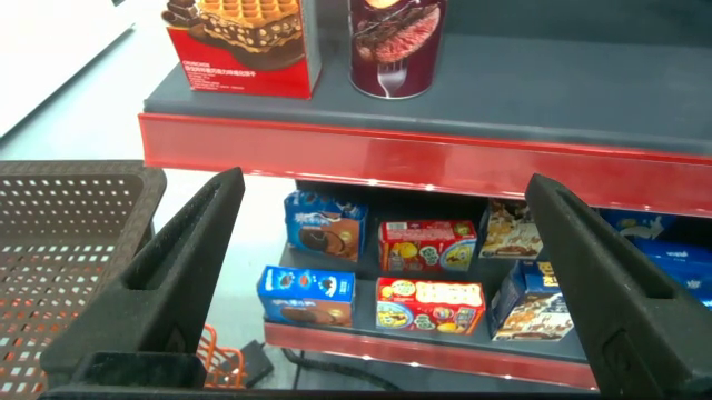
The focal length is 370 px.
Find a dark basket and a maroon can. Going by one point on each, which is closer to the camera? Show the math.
Dark basket: pixel (78, 205), depth ≈ 32.4 cm
Maroon can: pixel (396, 26), depth ≈ 23.1 cm
Depths: 23.1 < 32.4
Closer to the camera: maroon can
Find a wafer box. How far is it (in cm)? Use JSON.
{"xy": [246, 42], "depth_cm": 24.5}
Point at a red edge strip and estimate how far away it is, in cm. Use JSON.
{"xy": [505, 366], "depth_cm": 55.0}
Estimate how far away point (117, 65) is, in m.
2.020
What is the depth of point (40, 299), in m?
0.308
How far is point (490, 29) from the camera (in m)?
0.336
